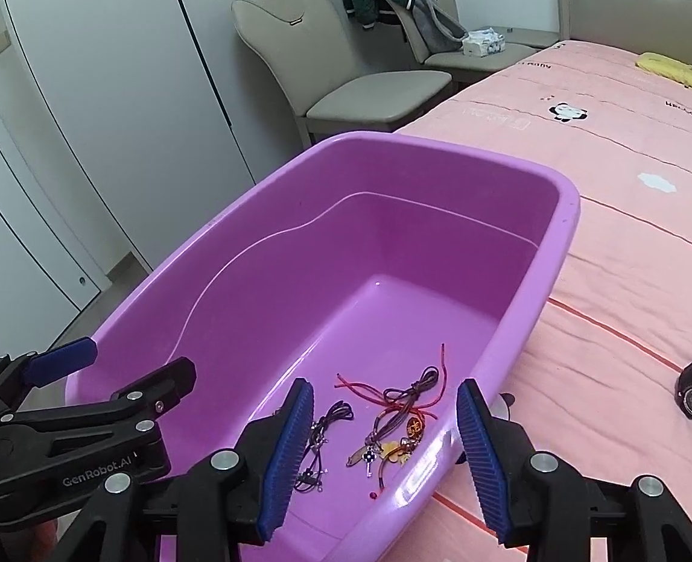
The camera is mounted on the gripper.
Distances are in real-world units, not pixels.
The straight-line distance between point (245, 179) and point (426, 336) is 1.172 metres.
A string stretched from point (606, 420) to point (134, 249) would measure 1.368 metres.
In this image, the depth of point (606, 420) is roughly 0.265 metres.
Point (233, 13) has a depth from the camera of 0.903 metres.
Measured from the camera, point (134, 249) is 1.167 metres away.
